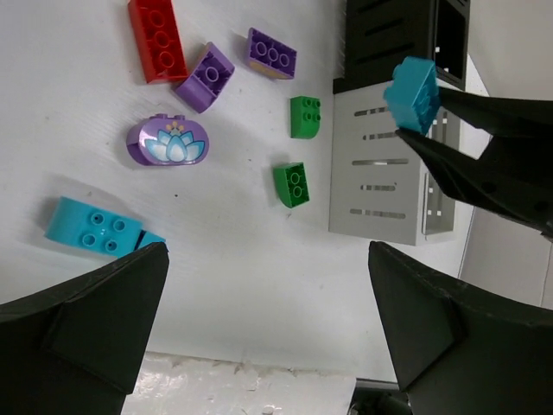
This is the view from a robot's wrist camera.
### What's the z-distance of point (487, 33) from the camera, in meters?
0.713 meters

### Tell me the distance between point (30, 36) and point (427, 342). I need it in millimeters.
311 millimeters

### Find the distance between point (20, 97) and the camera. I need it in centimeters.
24.0 centimeters

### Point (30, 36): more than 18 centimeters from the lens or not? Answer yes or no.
Yes

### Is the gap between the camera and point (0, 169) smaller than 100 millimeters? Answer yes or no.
No

